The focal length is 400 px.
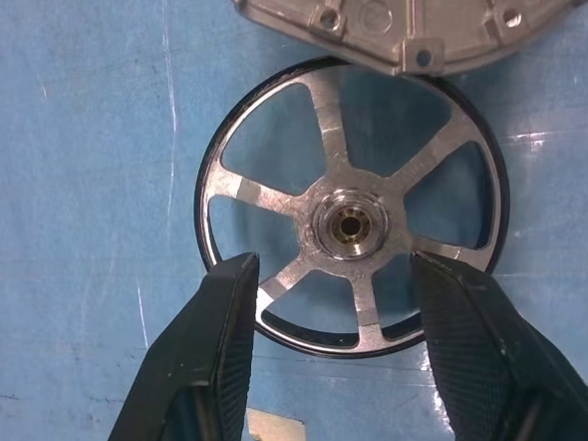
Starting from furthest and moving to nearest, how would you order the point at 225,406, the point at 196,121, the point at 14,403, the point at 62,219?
the point at 14,403
the point at 62,219
the point at 196,121
the point at 225,406

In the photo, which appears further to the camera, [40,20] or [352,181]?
[40,20]

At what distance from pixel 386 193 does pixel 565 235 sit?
0.185 feet

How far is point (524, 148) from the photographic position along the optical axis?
0.369 ft

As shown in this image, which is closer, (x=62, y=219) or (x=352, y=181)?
(x=352, y=181)

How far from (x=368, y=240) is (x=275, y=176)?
0.039 meters

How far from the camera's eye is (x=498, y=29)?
0.237ft

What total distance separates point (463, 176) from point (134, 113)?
0.125m

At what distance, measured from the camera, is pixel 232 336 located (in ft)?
0.229

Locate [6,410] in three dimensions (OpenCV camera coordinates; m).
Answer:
(-0.171, 0.113, 0.225)

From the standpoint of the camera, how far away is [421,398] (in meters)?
0.132

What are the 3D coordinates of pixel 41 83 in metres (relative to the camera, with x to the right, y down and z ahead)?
(-0.110, -0.060, 0.169)

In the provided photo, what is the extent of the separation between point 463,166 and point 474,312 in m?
0.055

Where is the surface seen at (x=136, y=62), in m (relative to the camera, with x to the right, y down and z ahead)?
(-0.061, -0.062, 0.152)

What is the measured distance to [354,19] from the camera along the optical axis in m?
0.075

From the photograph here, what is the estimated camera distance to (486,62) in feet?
0.244

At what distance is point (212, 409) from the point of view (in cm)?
6.1

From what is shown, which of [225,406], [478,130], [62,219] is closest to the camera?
[225,406]

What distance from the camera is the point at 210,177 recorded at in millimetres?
123

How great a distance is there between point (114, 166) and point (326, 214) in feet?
0.333

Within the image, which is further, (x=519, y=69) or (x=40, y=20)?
(x=40, y=20)

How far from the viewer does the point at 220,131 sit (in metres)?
0.123

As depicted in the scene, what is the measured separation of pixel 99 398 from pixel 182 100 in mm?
156
